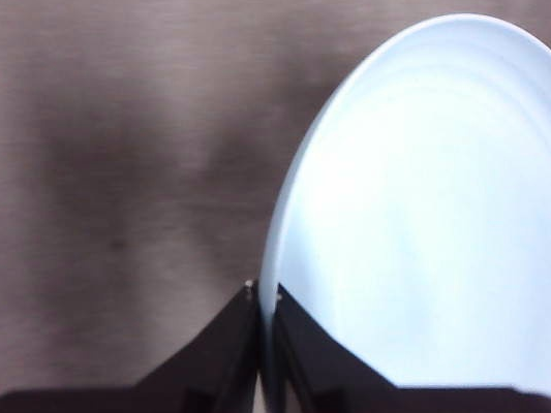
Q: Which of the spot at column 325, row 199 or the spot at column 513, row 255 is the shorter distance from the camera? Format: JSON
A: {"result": "spot at column 325, row 199"}
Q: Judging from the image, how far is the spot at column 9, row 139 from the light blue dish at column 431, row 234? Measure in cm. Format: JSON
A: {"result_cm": 22.9}
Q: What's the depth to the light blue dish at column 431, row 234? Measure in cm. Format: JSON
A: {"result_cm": 18.9}
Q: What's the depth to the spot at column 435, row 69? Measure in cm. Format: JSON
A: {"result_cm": 18.4}
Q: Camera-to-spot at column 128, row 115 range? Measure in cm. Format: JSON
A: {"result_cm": 28.5}
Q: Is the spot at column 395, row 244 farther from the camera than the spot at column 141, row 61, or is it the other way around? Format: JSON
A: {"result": "spot at column 141, row 61"}
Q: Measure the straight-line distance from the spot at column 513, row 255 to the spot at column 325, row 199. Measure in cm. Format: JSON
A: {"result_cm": 10.2}
